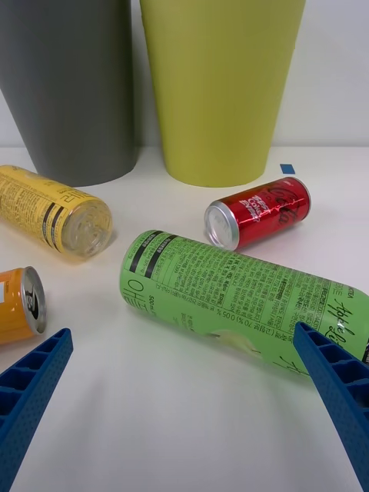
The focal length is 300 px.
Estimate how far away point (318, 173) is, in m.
0.45
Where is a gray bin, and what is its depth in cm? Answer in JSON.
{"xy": [73, 84], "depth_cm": 35.0}
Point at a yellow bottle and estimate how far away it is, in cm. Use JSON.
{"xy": [49, 218], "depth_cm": 27.0}
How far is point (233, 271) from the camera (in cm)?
19.1
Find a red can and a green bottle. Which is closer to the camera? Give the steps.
Red can: at (257, 212), depth ≈ 28.7 cm
Green bottle: at (238, 296), depth ≈ 18.3 cm
Comparison: 18.3 < 28.7
Closer: green bottle
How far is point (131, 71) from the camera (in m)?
0.41
